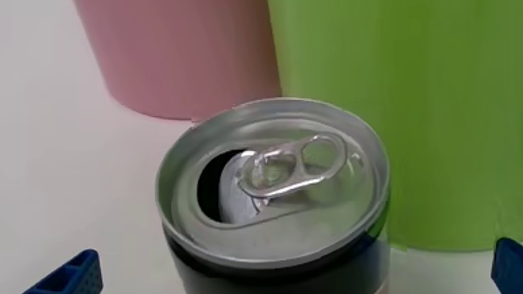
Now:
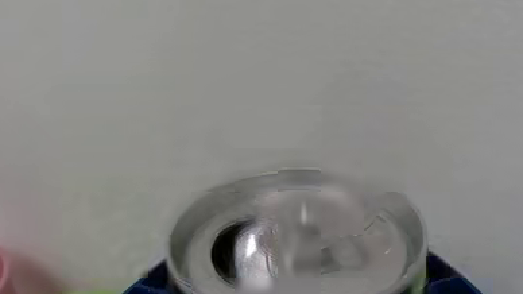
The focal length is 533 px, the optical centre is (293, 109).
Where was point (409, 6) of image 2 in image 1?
out of view
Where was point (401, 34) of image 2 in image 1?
out of view
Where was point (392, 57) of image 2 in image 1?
out of view
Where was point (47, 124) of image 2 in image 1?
out of view
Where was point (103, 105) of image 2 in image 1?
out of view
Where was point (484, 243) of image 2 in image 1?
out of view
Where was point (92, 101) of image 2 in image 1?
out of view
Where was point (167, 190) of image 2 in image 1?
out of view
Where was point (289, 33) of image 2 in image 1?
out of view
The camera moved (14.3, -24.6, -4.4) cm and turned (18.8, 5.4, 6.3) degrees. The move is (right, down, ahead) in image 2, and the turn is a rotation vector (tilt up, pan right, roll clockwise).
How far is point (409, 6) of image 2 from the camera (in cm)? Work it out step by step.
Same point in image 1: out of view, so can't triangulate
Estimated depth ≈ 19.2 cm
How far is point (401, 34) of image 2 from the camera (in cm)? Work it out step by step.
Same point in image 1: out of view, so can't triangulate
Estimated depth ≈ 19.7 cm
